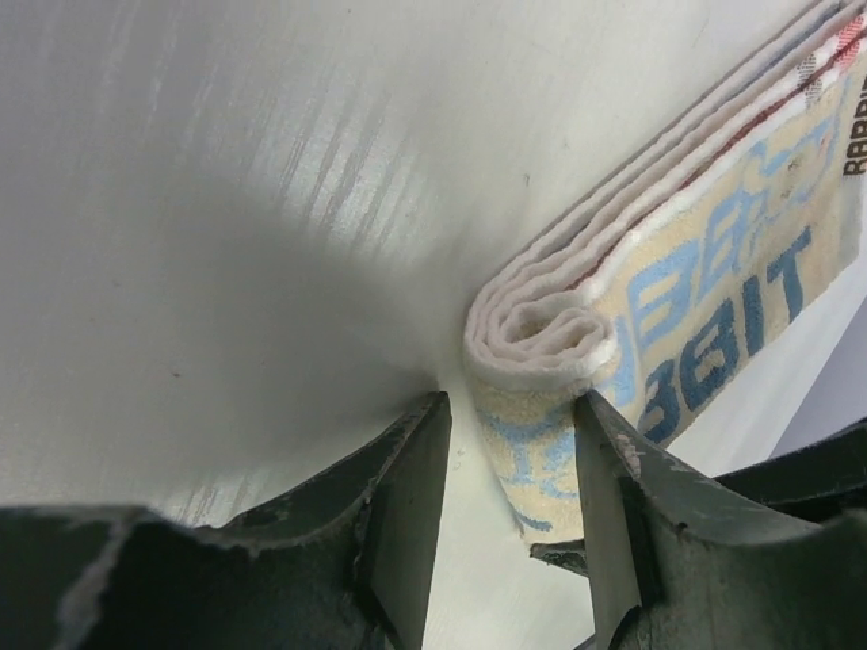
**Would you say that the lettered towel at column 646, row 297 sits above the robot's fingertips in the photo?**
yes

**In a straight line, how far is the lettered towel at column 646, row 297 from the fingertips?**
5.7 centimeters

